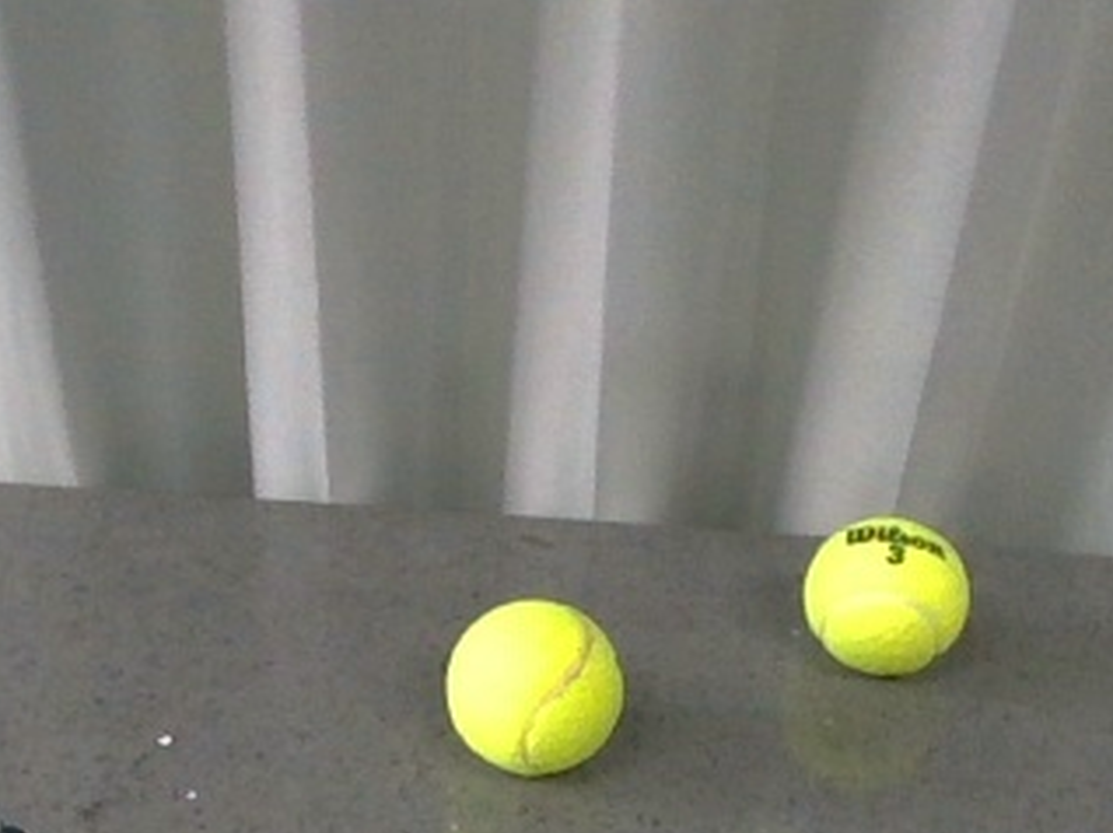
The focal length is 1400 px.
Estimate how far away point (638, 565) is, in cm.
68.7
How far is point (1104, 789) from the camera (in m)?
0.55
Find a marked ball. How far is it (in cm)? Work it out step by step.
Location: (883, 586)
Edges: (806, 596), (967, 596)
Size in the image = 967 - 806 = 161 px
Real size ≈ 6.7 cm
Distance = focal length · real size / size in the image = 1400 · 6.7 / 161 = 58.3 cm
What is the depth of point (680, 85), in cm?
59.9
